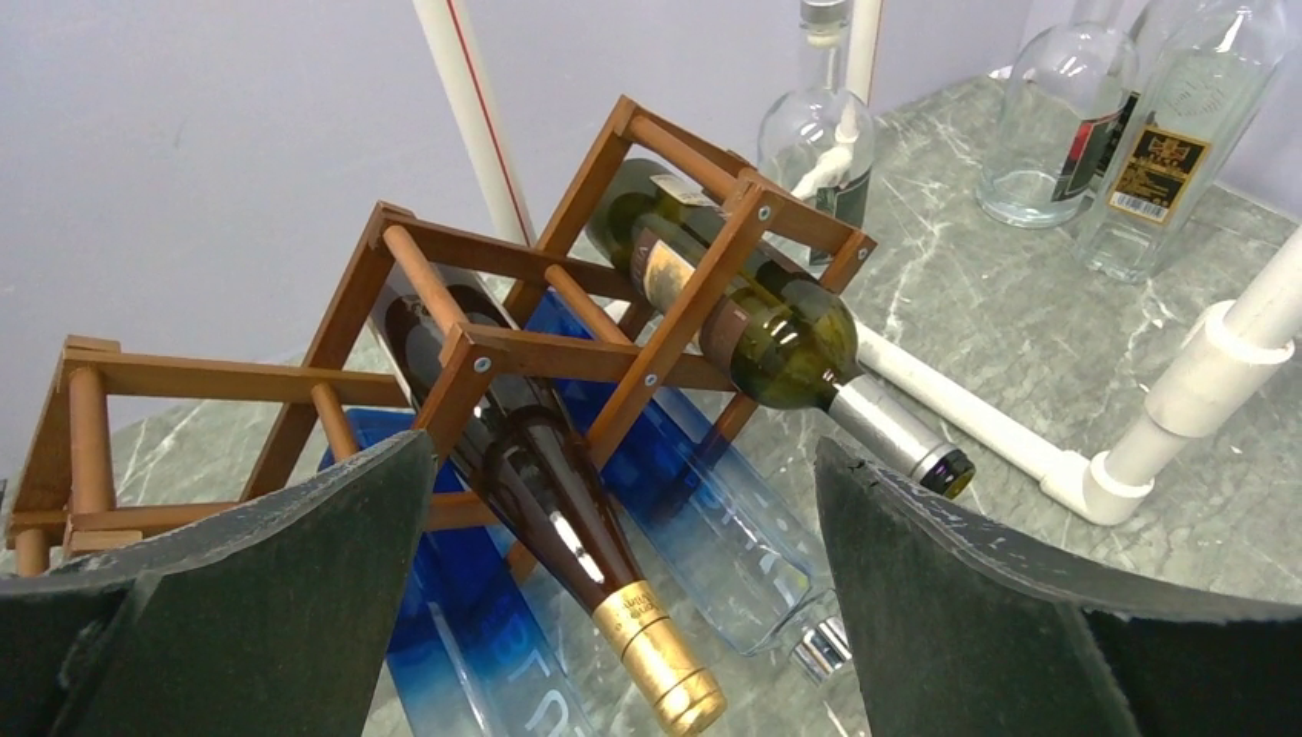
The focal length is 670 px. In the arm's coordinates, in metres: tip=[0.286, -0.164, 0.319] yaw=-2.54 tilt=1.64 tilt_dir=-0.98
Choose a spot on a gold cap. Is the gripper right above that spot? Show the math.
Gold cap: at (676, 682)
Going straight down, the gripper lands at: (677, 686)
Offset right in the picture: about 0.000 m
Offset up in the picture: about 0.001 m
Picture right, in the arm's axes = (cos(yaw), sin(yaw)) = (cos(-2.54), sin(-2.54)) = (-0.824, -0.566)
Picture up, in the arm's axes = (-sin(yaw), cos(yaw)) = (0.566, -0.824)
Move = offset right * picture right + offset up * picture up = 0.000 * (-0.824, -0.566) + 0.001 * (0.566, -0.824) = (0.001, -0.001) m
New position = tip + move = (0.286, -0.164) + (0.001, -0.001) = (0.287, -0.165) m
Length of the move = sqrt(0.001^2 + (-0.001)^2) = 0.001 m
Lined up (within 0.02 m)? 0.001 < 0.02, so yes
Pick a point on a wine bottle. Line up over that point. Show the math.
Wine bottle: at (522, 461)
Going straight down, the gripper lands at: (677, 686)
Offset right in the picture: about -0.073 m
Offset up in the picture: about 0.104 m
Picture right, in the arm's axes = (cos(yaw), sin(yaw)) = (cos(-2.54), sin(-2.54)) = (-0.824, -0.566)
Picture up, in the arm's axes = (-sin(yaw), cos(yaw)) = (0.566, -0.824)
Move = offset right * picture right + offset up * picture up = -0.073 * (-0.824, -0.566) + 0.104 * (0.566, -0.824) = (0.119, -0.044) m
New position = tip + move = (0.286, -0.164) + (0.119, -0.044) = (0.405, -0.208) m
Length of the move = sqrt(0.119^2 + (-0.044)^2) = 0.127 m
Already lined up (within 0.02 m)? 0.127 >= 0.02, so no
